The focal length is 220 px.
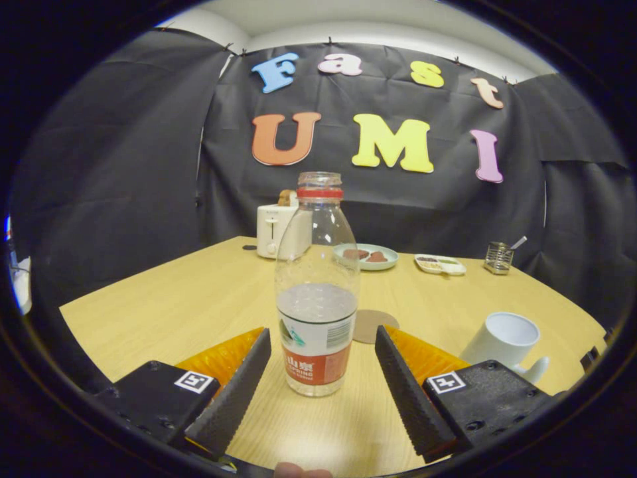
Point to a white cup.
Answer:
[504,340]

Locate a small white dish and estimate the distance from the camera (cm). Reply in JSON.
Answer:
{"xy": [440, 264], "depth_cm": 57.8}

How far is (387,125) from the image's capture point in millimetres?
778

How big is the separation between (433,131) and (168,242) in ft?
4.192

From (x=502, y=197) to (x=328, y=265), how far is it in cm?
108.5

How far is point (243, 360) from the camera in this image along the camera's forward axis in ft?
0.320

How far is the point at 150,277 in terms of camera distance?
1.222 feet

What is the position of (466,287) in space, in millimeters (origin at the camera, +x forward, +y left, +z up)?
(454, -380, -140)

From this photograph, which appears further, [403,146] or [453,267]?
[403,146]

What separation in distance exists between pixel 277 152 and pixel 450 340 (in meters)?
0.915

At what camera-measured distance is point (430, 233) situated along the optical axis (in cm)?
82.0

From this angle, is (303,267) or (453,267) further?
(453,267)

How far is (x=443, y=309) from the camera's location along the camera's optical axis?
1.188ft

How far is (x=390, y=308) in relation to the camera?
1.216 feet

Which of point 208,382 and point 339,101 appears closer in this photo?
point 208,382

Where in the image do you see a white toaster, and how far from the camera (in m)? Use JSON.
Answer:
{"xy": [276, 231], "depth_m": 0.564}

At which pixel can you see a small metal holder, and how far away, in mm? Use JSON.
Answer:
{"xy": [497, 257], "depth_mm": 573}

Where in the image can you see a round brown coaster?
(374,324)

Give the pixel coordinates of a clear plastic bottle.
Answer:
[317, 292]

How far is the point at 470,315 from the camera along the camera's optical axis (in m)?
0.333

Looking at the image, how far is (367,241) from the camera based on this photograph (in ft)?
2.771

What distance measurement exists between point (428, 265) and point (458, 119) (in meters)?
0.835

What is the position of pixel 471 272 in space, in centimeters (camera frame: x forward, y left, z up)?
(55.7, -48.3, -11.6)
